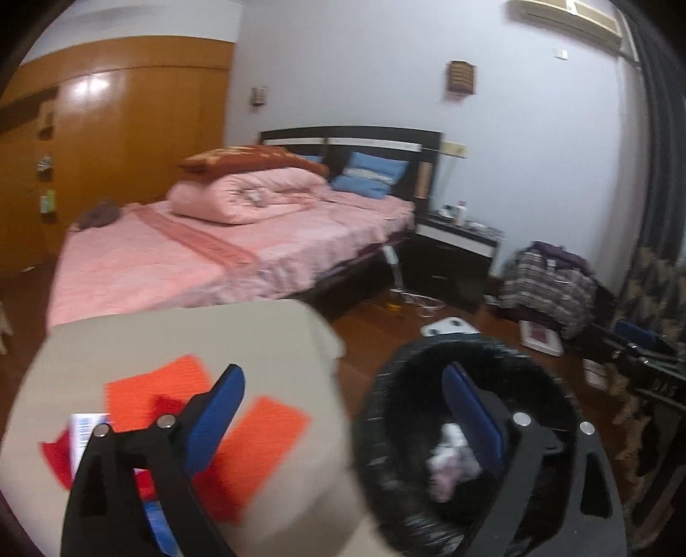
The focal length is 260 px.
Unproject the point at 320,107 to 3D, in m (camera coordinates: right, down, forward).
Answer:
(-0.201, -1.628, 1.902)

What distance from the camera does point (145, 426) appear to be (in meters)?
0.195

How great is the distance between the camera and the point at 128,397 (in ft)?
0.700

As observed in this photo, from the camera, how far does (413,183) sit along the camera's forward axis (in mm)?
1660

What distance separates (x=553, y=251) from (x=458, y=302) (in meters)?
0.674

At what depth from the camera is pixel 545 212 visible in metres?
1.251

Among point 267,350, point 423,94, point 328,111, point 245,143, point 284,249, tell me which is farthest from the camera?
point 245,143

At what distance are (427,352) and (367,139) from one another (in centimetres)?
186.8

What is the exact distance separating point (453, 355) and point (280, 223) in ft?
3.141

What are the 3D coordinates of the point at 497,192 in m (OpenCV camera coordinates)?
(1.000, -0.645, 1.404)

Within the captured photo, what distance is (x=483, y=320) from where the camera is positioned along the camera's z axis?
138.4cm

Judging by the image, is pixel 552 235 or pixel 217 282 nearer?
pixel 217 282

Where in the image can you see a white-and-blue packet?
[86, 429]

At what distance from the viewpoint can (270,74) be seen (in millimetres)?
2042

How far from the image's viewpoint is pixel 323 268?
3.625 feet

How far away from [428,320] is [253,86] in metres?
3.091

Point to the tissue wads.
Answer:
[450,465]

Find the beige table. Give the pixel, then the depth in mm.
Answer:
[172,334], 356 mm

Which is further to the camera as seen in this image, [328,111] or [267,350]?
[328,111]

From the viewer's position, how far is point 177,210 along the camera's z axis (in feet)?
3.853

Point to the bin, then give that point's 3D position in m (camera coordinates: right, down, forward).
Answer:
[386, 377], at (0.052, 0.103, 0.303)
